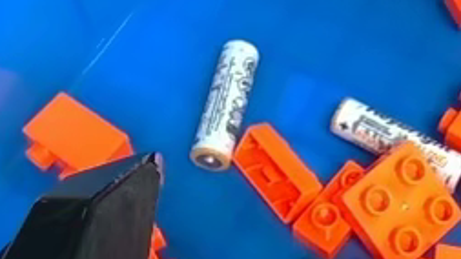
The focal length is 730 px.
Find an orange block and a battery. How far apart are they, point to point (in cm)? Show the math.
Orange block: at (268, 163), depth: about 23.6 cm
Battery: at (215, 139), depth: about 23.2 cm
Difference across the image: about 1.8 cm
Depth difference = 23.6 - 23.2 = 0.4 cm
Distance = sqrt(difference across the image^2 + depth difference^2) = sqrt(1.8^2 + 0.4^2) = 1.8 cm
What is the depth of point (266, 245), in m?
0.228
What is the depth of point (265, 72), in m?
0.261
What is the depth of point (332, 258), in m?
0.224
